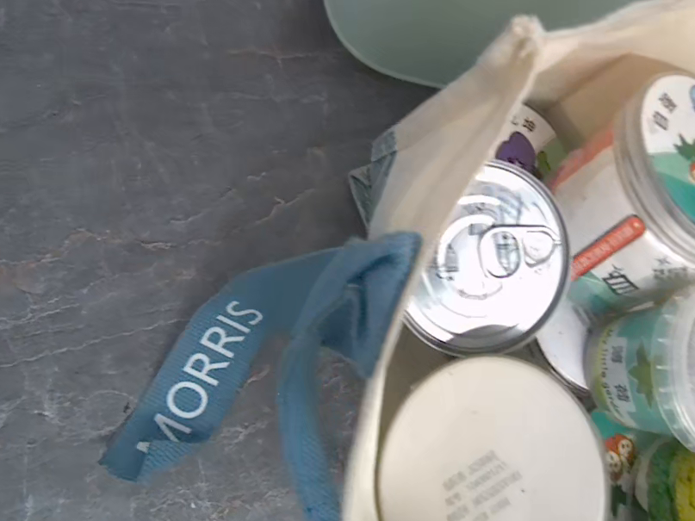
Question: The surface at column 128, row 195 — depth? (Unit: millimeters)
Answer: Roughly 340mm from the viewpoint.

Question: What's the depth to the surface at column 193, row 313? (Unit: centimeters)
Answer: That's 33.6cm.

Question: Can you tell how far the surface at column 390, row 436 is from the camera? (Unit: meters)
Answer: About 0.215m.

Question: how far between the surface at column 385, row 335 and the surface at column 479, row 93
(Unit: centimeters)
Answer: Just about 8.8cm.

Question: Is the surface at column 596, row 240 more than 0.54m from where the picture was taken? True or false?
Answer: False.

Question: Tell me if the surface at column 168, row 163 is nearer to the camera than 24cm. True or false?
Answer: False.

